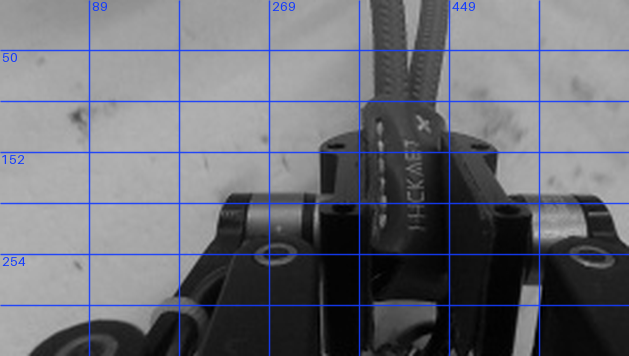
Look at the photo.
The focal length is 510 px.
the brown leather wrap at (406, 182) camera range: 9.8 centimeters
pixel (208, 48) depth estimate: 16.0 centimeters
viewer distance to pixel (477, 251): 7.8 centimeters
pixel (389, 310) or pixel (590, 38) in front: pixel (389, 310)
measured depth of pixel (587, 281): 6.4 centimeters
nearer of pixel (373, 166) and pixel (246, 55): pixel (373, 166)
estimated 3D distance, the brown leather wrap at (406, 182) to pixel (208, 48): 8.9 centimeters
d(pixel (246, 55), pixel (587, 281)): 12.1 centimeters
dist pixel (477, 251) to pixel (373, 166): 3.0 centimeters
